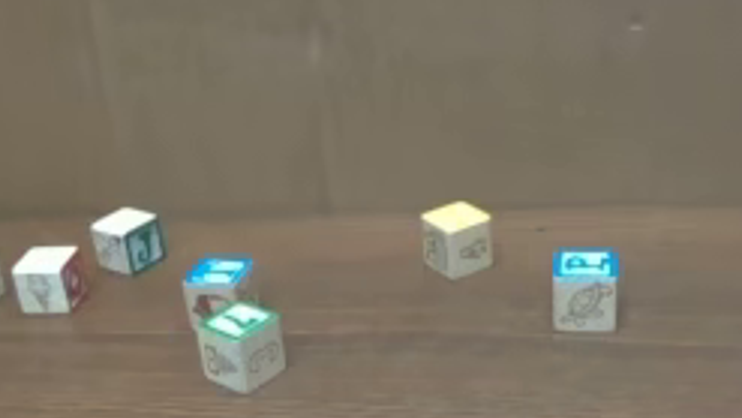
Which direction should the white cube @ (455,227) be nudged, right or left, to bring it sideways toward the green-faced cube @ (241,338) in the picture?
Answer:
Left.
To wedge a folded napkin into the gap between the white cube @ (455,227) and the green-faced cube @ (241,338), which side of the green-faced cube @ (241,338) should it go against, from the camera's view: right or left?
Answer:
Right.
